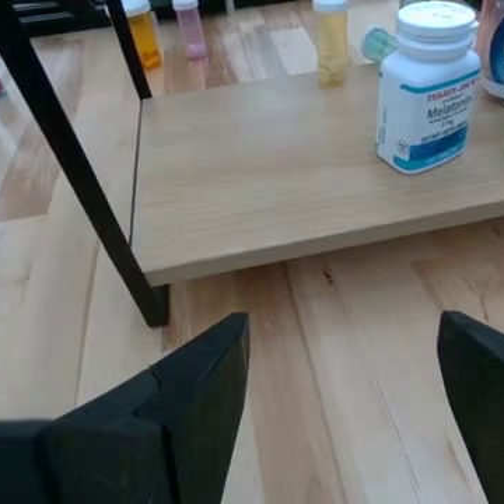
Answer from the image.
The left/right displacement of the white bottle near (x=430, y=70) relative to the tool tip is five centimetres right.
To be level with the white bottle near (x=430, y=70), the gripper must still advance fifteen centimetres.
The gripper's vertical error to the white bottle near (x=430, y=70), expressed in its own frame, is six centimetres up.
